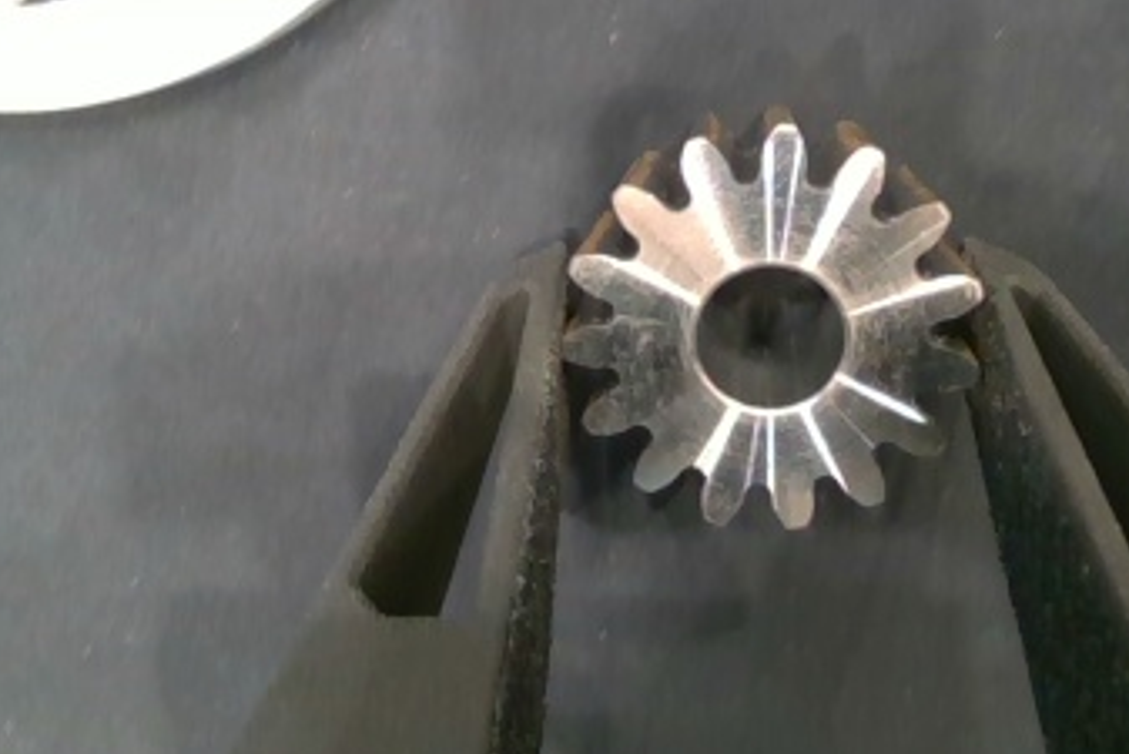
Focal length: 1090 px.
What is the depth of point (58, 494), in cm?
15.0
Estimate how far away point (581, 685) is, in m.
0.15
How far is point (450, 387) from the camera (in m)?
0.10
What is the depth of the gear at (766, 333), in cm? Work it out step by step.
Actual size: about 3.8 cm
Edges: (700, 474), (855, 148)
Apparent size = sqrt((855 - 700)^2 + (474 - 148)^2) = 361 px
Depth = focal length * actual size / apparent size = 1090 * 3.8 / 361 = 11.5 cm
